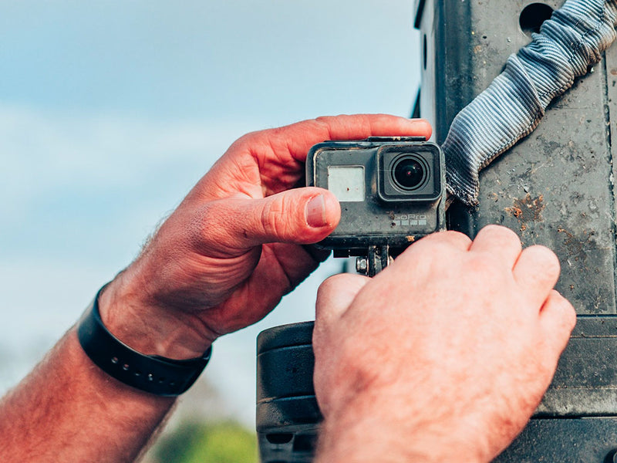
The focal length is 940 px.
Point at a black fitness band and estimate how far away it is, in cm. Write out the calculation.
Location: (134, 360)
Opposite edges: (77, 331), (190, 386)
Span in pixels = sqrt((190 - 77)**2 + (386 - 331)**2) = 126 px
Actual span ~ 6.7 cm
Distance from the camera = focal length * actual span / span in pixels = 940 * 6.7 / 126 = 50.0 cm
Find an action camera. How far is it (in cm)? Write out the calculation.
Location: (380, 192)
Opposite edges: (306, 180), (443, 201)
Span in pixels = sqrt((443 - 306)**2 + (201 - 180)**2) = 139 px
Actual span ~ 5.9 cm
Distance from the camera = focal length * actual span / span in pixels = 940 * 5.9 / 139 = 39.9 cm
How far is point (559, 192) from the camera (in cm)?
38.8
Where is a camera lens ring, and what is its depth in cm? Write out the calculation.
Location: (409, 172)
Opposite edges: (390, 166), (427, 178)
Span in pixels = sqrt((427 - 390)**2 + (178 - 166)**2) = 39 px
Actual span ~ 1.7 cm
Distance from the camera = focal length * actual span / span in pixels = 940 * 1.7 / 39 = 41.0 cm
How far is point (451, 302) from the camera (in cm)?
32.3
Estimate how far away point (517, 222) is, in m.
0.388
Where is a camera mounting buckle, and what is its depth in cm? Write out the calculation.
Location: (374, 260)
Opposite edges: (356, 271), (389, 251)
Span in pixels = sqrt((389 - 356)**2 + (271 - 251)**2) = 39 px
Actual span ~ 1.6 cm
Distance from the camera = focal length * actual span / span in pixels = 940 * 1.6 / 39 = 38.6 cm
